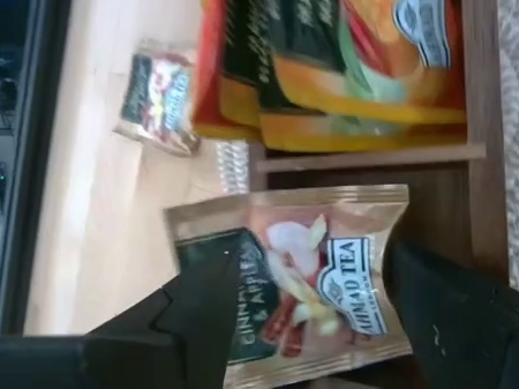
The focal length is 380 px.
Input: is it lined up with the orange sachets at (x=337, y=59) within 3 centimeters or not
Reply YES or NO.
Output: NO
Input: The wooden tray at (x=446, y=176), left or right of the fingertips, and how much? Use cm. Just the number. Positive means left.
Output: -3.4
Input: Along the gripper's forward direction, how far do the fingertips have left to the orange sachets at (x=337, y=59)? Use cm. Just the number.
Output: 1.2
